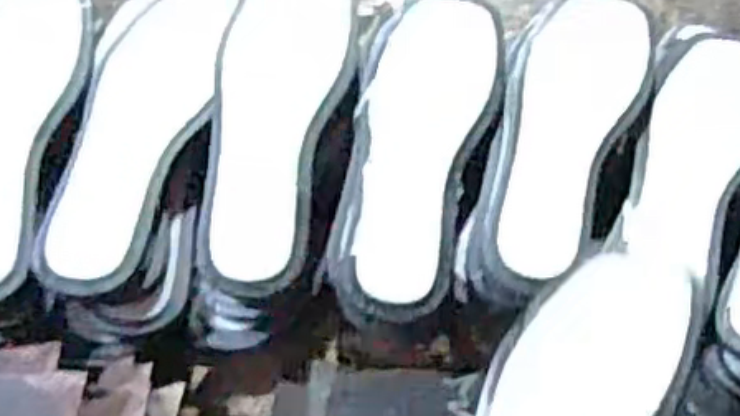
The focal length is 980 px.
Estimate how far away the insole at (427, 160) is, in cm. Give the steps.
Edge pixels: (450, 0), (385, 325)
Actual size: about 20.9 cm
Size in pixels = sqrt((450 - 385)^2 + (325 - 0)^2) = 331 px
Depth = focal length * actual size / size in pixels = 980 * 20.9 / 331 = 61.9 cm
